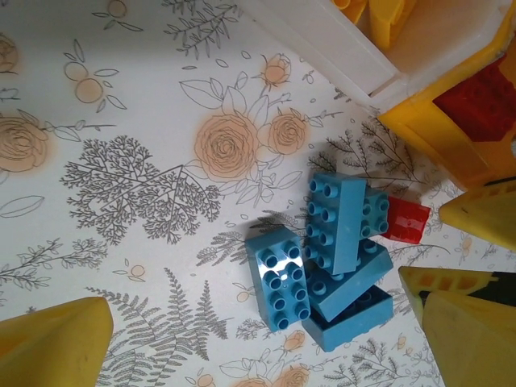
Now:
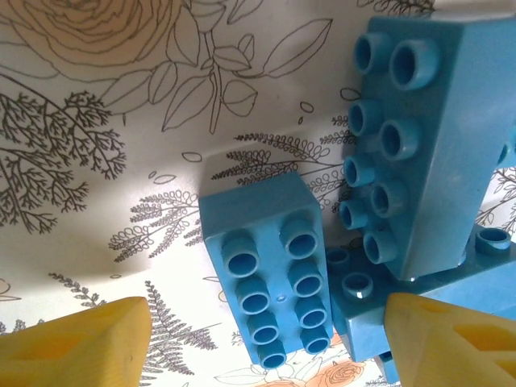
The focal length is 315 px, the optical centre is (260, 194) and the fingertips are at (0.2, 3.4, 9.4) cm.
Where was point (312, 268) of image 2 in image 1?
[299, 266]
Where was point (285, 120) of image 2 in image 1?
[282, 206]
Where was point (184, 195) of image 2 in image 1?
[236, 234]
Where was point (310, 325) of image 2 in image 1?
[300, 299]
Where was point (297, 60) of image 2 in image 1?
[289, 183]
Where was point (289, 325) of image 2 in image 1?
[289, 302]
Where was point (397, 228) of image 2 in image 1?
[330, 251]
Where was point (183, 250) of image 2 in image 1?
[228, 263]
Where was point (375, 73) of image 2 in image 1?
[317, 192]
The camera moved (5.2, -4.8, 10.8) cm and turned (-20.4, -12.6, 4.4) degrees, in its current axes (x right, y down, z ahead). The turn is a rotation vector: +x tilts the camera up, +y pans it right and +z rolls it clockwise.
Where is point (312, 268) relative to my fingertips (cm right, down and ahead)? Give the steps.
In image 1: (299, 266)
Lens distortion: small
Without the rotation = (299, 266) rotated by (20.4, 12.6, -4.4) degrees = (373, 147)
Disparity in y = 147 - 268 = -121 px
Pixels from centre = 147 - 194 = -47 px
Depth = (focal length * move down - pixels from centre * move ahead) / disparity = (315 * (-4.8) - (-47) * 10.8) / (-121) = (-1512 - (-507.6)) / (-121) = -1004.4 / (-121) = 8.3 cm
Right of the camera = (x - centre x) * depth / focal length = (312 - 260) * 8.3 / 315 = 1.4 cm
Down from the camera = (y - centre y) * depth / focal length = (268 - 194) * 8.3 / 315 = 1.9 cm
Offset = (right, down, depth) - fingertips = (1.4, 1.9, 8.3) - (0.2, 3.4, 9.4) = (1.2, -1.5, -1.1) cm
Is that point where the fingertips would close? maybe
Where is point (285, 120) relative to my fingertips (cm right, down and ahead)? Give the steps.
In image 1: (282, 206)
Lens distortion: small
Without the rotation = (282, 206) rotated by (20.4, 12.6, -4.4) degrees = (354, 83)
Disparity in x = 354 - 285 = 69 px
Pixels from centre = 354 - 260 = 94 px
Depth = (focal length * move right - pixels from centre * move ahead) / disparity = (315 * 5.2 - 94 * 10.8) / 69 = (1638 - 1015.2) / 69 = 622.8 / 69 = 9.0 cm
Right of the camera = (x - centre x) * depth / focal length = (285 - 260) * 9.0 / 315 = 0.7 cm
Down from the camera = (y - centre y) * depth / focal length = (120 - 194) * 9.0 / 315 = -2.1 cm
Offset = (right, down, depth) - fingertips = (0.7, -2.1, 9.0) - (0.2, 3.4, 9.4) = (0.5, -5.5, -0.4) cm
Is that point where the fingertips would close? no
